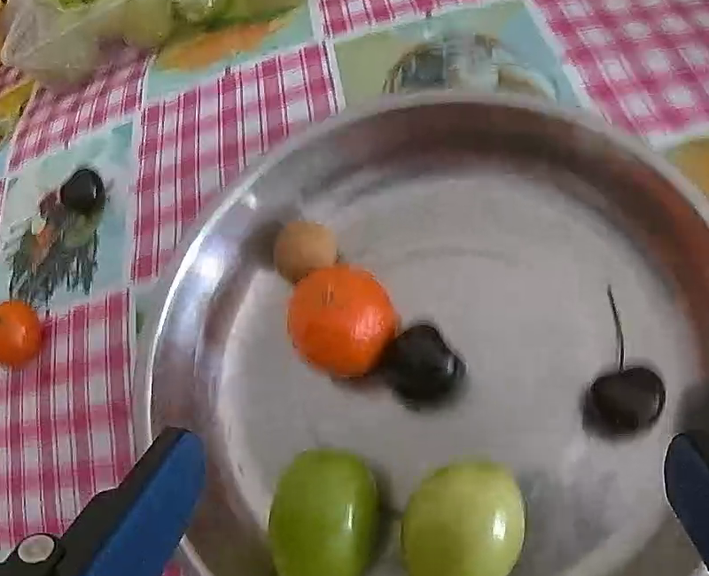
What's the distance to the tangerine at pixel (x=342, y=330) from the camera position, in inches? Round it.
7 in
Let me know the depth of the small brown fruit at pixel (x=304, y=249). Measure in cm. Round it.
22 cm
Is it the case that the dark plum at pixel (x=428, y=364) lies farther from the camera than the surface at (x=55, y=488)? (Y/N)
N
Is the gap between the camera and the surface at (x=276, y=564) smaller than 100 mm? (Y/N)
N
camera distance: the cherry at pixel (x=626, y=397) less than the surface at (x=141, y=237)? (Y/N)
Y
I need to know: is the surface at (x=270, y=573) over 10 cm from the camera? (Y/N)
Y
